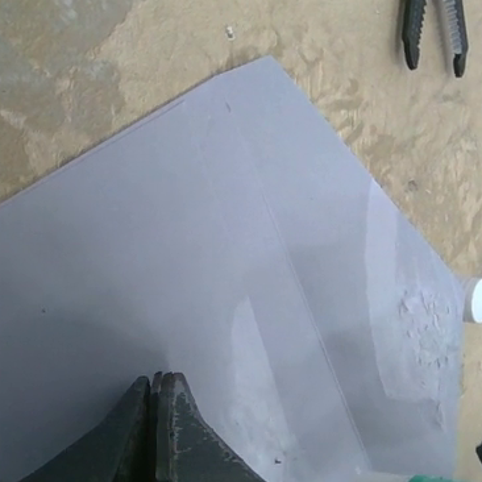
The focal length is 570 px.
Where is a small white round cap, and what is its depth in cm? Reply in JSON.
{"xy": [477, 287], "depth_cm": 23.8}
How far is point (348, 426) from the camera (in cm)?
21.0
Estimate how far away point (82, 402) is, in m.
0.14
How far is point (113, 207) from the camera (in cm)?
14.2
